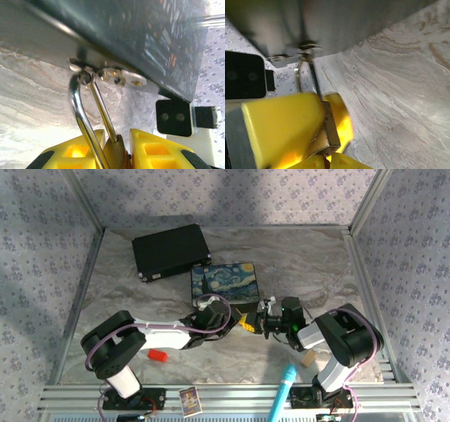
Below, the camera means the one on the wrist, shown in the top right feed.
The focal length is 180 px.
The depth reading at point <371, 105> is twenty centimetres.
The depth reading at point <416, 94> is twelve centimetres.
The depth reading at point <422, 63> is eleven centimetres.
